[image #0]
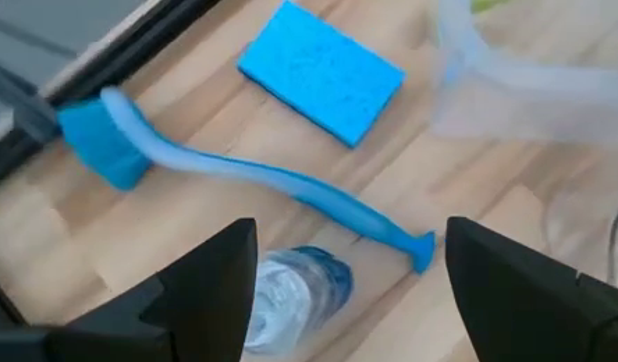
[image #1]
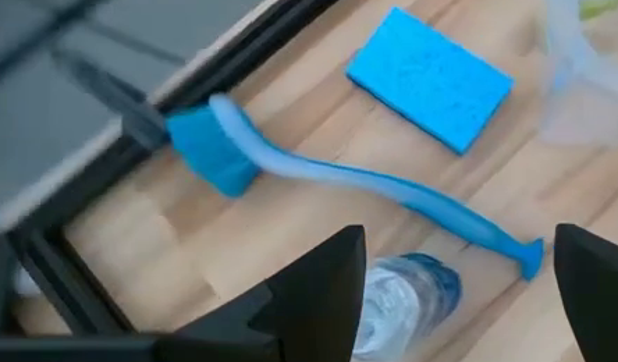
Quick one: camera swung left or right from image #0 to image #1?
left

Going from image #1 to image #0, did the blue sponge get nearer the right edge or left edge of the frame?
left edge

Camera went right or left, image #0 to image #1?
left

